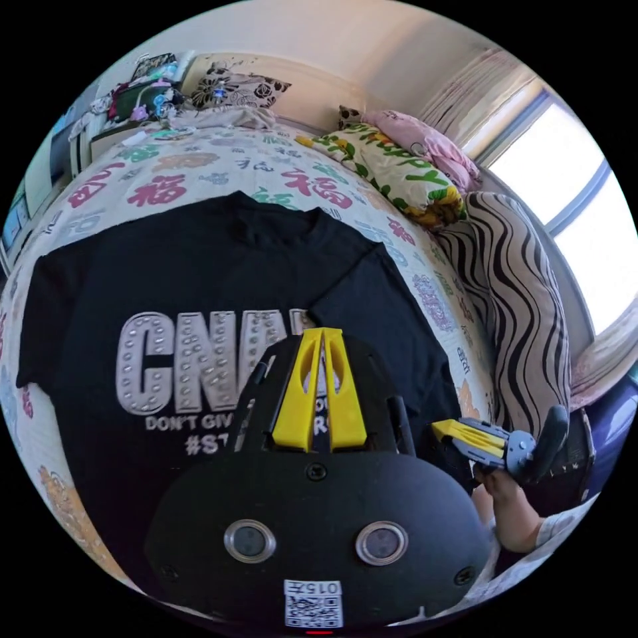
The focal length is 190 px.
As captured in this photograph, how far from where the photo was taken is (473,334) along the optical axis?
2.132 ft

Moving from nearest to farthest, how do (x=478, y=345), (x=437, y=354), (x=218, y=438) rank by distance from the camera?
1. (x=218, y=438)
2. (x=437, y=354)
3. (x=478, y=345)

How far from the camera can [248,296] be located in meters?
0.27

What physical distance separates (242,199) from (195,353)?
1.121 ft

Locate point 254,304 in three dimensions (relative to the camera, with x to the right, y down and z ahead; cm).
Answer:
(-10.1, -3.3, 27.3)

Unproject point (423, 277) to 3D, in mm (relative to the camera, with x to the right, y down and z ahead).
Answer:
(363, -171, 595)

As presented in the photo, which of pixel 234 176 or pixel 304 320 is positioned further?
pixel 234 176

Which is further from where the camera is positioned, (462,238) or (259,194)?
(462,238)

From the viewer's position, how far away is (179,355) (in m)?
0.20

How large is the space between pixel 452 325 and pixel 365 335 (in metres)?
0.44

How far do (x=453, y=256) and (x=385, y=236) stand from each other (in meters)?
0.66

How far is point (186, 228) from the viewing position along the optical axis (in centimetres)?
27.0

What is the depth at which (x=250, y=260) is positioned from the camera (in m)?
0.30

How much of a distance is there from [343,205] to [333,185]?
0.18 metres

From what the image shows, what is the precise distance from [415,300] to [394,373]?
0.21 meters

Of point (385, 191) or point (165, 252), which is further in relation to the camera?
point (385, 191)

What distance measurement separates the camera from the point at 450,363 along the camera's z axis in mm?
446

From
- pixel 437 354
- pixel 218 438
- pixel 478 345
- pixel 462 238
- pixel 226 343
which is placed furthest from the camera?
pixel 462 238

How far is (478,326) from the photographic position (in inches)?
29.31

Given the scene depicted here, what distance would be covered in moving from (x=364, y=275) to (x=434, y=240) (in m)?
0.95

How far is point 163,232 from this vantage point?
0.809 ft

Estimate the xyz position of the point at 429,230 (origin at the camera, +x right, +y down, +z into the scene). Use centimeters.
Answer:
(72.1, -63.1, 102.3)

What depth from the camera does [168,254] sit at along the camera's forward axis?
0.24 m
